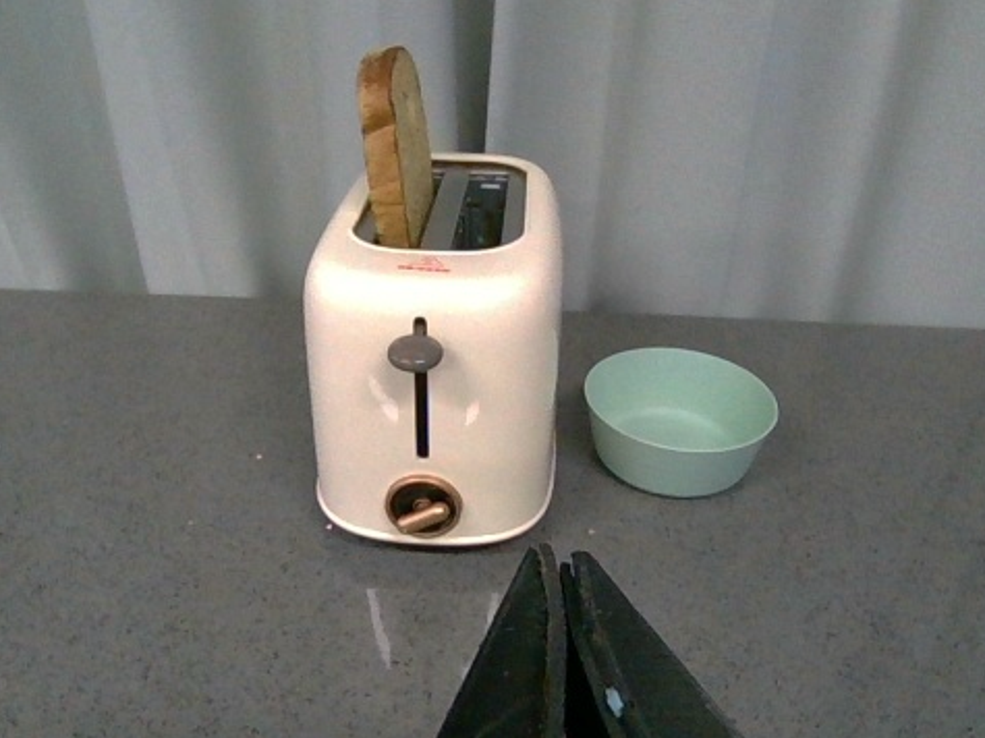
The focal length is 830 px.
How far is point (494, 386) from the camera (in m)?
0.39
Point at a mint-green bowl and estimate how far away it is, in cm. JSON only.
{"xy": [683, 419], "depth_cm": 56.9}
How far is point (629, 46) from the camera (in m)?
0.61
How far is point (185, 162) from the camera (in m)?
0.66
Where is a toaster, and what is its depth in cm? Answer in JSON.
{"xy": [430, 341], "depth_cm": 36.6}
